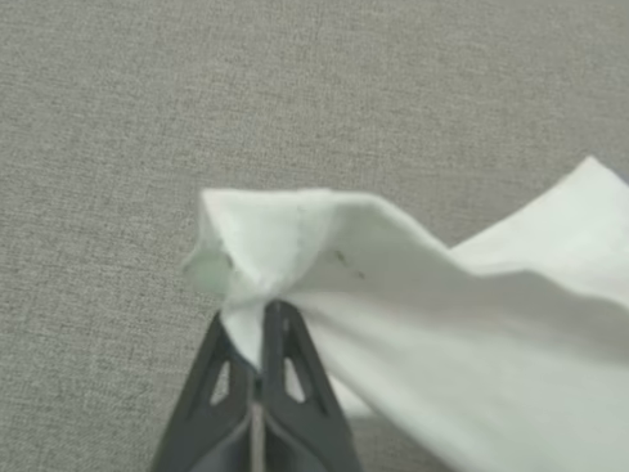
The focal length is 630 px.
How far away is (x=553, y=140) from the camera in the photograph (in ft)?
0.90

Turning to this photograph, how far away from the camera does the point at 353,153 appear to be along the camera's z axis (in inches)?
9.75

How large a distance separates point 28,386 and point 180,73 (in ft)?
0.48

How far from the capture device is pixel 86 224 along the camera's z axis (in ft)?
0.67

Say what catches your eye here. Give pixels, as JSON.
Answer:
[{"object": "white sleeve", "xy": [571, 354]}]

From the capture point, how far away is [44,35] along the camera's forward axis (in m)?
0.27

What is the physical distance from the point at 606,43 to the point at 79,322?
29.4 cm

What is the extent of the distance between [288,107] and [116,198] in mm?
83

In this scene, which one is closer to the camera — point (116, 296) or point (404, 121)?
point (116, 296)

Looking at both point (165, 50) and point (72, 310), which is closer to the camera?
point (72, 310)

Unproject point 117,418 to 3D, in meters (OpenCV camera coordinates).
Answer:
(-0.055, 0.051, 0.168)

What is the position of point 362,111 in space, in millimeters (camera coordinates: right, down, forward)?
(18, -51, 265)

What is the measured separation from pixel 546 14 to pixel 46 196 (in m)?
0.27

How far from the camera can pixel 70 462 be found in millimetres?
159

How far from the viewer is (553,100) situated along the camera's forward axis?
0.958ft

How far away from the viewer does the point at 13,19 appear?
271 millimetres

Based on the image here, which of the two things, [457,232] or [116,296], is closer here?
[116,296]

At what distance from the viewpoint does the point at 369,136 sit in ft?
0.84
